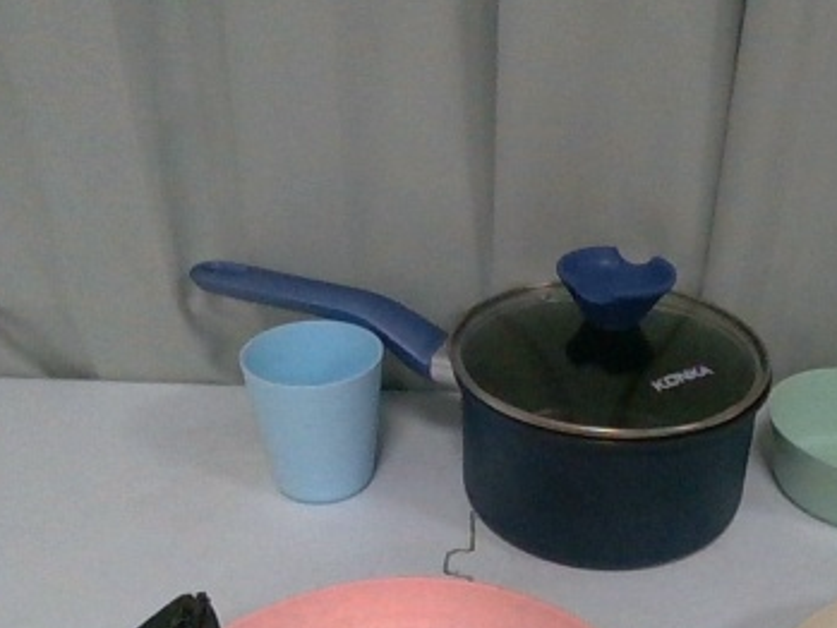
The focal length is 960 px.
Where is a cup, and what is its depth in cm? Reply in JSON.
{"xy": [315, 389], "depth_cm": 49.4}
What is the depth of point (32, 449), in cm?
58.8
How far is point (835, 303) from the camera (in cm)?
59.4
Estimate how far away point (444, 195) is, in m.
0.55
